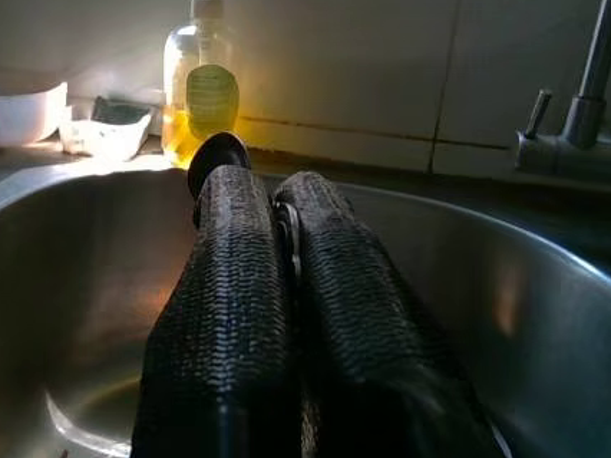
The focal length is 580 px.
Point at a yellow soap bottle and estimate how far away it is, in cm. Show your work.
Pixel: (198, 79)
Endpoints: (164, 59), (231, 60)
Apparent size = √((231 − 164)² + (60 − 59)²) = 67 px
Real size ≈ 6.2 cm
Distance = focal length × real size / apparent size = 580 × 6.2 / 67 = 53.7 cm
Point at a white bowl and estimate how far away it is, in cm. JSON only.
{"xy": [23, 111], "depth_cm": 54.3}
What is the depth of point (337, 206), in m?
0.09
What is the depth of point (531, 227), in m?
0.46
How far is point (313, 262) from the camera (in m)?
0.07
